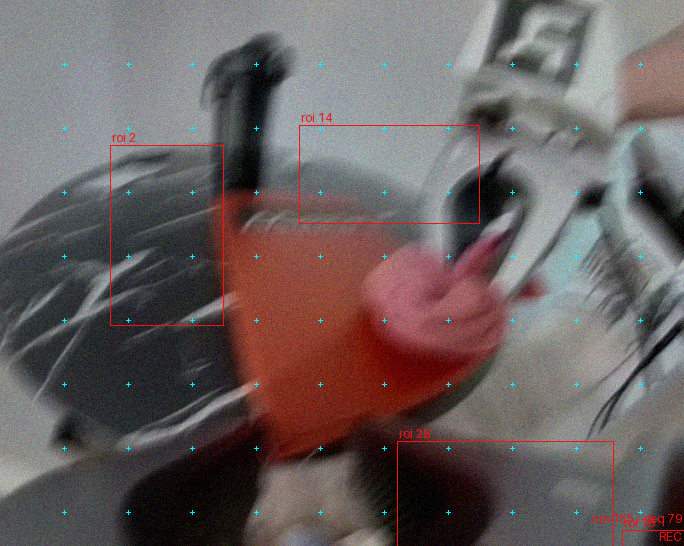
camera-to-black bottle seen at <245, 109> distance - 26.6cm
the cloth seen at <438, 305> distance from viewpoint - 11.2cm
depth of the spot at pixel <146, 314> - 13.0cm
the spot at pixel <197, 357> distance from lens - 11.9cm
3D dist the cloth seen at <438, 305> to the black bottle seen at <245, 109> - 31.9cm
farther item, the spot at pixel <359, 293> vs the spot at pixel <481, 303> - the spot at pixel <359, 293>
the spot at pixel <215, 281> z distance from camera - 17.6cm
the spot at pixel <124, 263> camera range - 16.1cm
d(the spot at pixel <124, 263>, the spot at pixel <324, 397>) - 20.4cm
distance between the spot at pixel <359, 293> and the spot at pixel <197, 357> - 10.3cm
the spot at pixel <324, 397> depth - 9.4cm
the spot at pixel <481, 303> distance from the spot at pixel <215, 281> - 18.0cm
